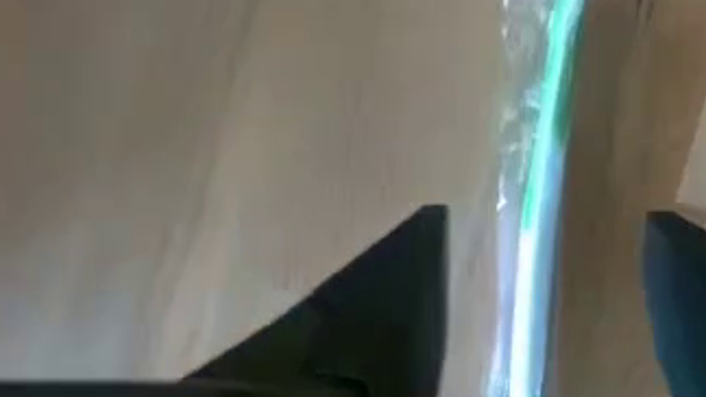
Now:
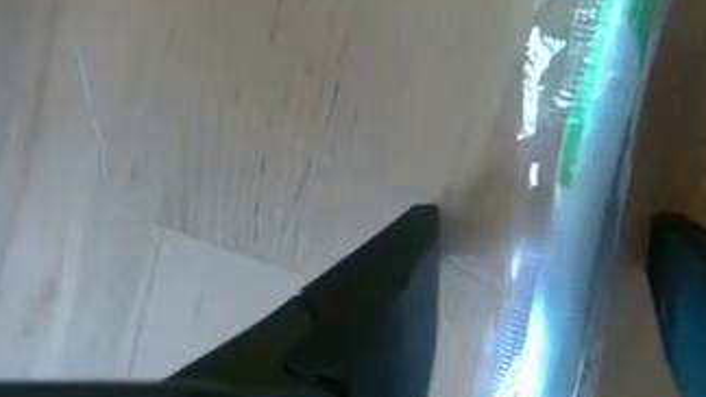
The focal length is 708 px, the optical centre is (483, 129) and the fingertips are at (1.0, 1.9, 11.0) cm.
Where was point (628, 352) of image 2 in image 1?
[580, 352]
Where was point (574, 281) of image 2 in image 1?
[538, 296]
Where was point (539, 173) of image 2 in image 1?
[510, 224]
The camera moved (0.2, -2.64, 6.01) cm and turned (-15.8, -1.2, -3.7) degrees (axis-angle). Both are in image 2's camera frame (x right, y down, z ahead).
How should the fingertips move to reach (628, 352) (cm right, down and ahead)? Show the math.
Same point in image 1: (580, 352)
Lens distortion: small
Corrected for the turn = (580, 352) rotated by (15.8, 1.2, 3.7) degrees = (582, 156)
Disparity in y = 156 − 352 = -196 px
Pixels from centre = 156 − 129 = 27 px
Depth = (focal length × move down − pixels from centre × move ahead) ÷ disparity = (708 × (-2.64) − 27 × 6.01) ÷ (-196) = (-1869.12 − 162.27) ÷ (-196) = -2031.39 ÷ (-196) = 10.4 cm
Right of the camera = (x − centre x) × depth ÷ focal length = (628 − 483) × 10.4 ÷ 708 = 2.1 cm
Down from the camera = (y − centre y) × depth ÷ focal length = (352 − 129) × 10.4 ÷ 708 = 3.3 cm
From the fingertips = (right, down, depth) − fingertips = (2.1, 3.3, 10.4) − (1.0, 1.9, 11.0) = (1.1, 1.4, -0.6) cm
Is that point where the fingertips would close? maybe
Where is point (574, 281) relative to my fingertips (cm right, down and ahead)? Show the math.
Same point in image 1: (538, 296)
Lens distortion: small
Corrected for the turn = (538, 296) rotated by (15.8, 1.2, 3.7) degrees = (547, 102)
Disparity in y = 102 − 281 = -179 px
Pixels from centre = 102 − 129 = -27 px
Depth = (focal length × move down − pixels from centre × move ahead) ÷ disparity = (708 × (-2.64) − (-27) × 6.01) ÷ (-179) = (-1869.12 − (-162.27)) ÷ (-179) = -1706.85 ÷ (-179) = 9.5 cm
Right of the camera = (x − centre x) × depth ÷ focal length = (574 − 483) × 9.5 ÷ 708 = 1.2 cm
Down from the camera = (y − centre y) × depth ÷ focal length = (281 − 129) × 9.5 ÷ 708 = 2.0 cm
From the fingertips = (right, down, depth) − fingertips = (1.2, 2.0, 9.5) − (1.0, 1.9, 11.0) = (0.2, 0.1, -1.5) cm
Is that point where the fingertips would close? yes
